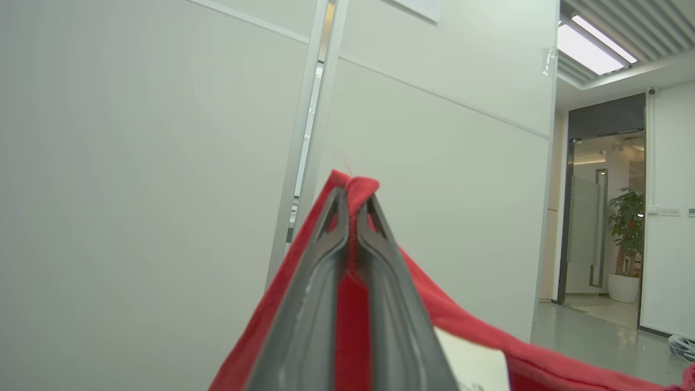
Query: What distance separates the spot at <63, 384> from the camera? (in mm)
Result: 549 mm
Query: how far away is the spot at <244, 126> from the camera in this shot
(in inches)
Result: 27.3 in
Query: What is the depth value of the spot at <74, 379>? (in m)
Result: 0.557 m
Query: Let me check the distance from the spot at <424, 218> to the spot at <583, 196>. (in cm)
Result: 375.3 cm
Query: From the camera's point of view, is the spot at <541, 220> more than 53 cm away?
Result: yep
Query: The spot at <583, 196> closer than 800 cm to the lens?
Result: yep
